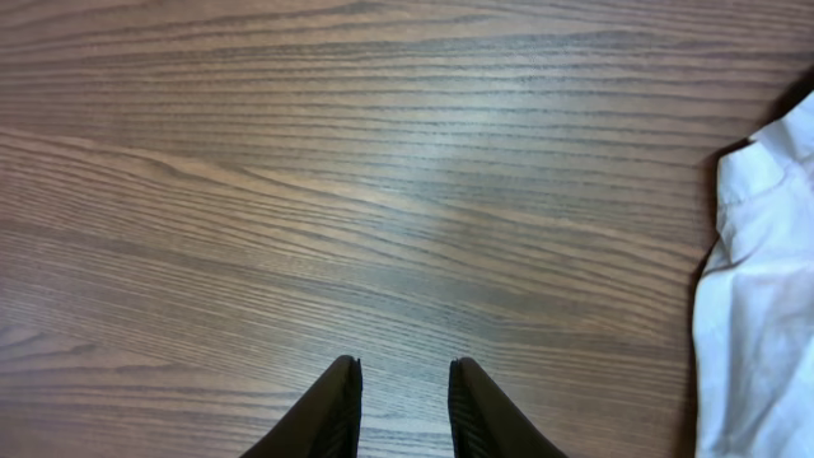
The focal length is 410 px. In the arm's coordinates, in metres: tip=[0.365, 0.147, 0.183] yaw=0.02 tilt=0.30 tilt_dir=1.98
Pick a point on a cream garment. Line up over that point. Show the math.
Cream garment: pixel (753, 322)
Where the gripper would land: (437, 235)
Gap right in the image ~ 0.186 m
Gap up in the image ~ -0.043 m
Image right, in the arm's axes = (cos(yaw), sin(yaw)) = (cos(0.02), sin(0.02)) = (1.000, 0.020)
Image up, in the arm's axes = (-sin(yaw), cos(yaw)) = (-0.020, 1.000)
Move = gap right * image right + gap up * image up = 0.186 * (1.000, 0.020) + (-0.043) * (-0.020, 1.000) = (0.187, -0.039) m
Goal = tip + move = (0.365, 0.147) + (0.187, -0.039) = (0.552, 0.108) m
Distance to move = sqrt(0.187**2 + (-0.039)**2) = 0.191 m
Lined up before moving (within 0.02 m)? 0.191 >= 0.02, so no
